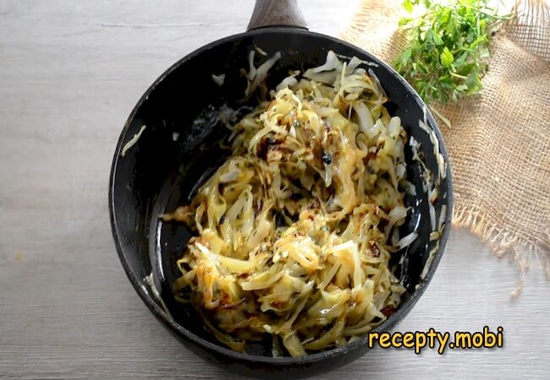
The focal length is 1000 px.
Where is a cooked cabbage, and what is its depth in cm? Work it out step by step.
Position in the image: (300, 216)
Edge pixels: (242, 348), (354, 59)
Span in pixels = √((354 - 242)² + (348 - 59)²) = 310 px
True span ≈ 23.6 cm
Distance from the camera = focal length · true span / span in pixels = 1000 · 23.6 / 310 = 76.1 cm
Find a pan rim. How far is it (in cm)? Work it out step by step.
Position in the image: (228, 350)
Edge pixels: (253, 31), (291, 363)
Span in pixels = √((291 - 253)² + (363 - 31)²) = 334 px
True span ≈ 22.2 cm
Distance from the camera = focal length · true span / span in pixels = 1000 · 22.2 / 334 = 66.5 cm
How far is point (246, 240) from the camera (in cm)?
75.9
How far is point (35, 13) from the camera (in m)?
0.900
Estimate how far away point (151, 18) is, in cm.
89.9
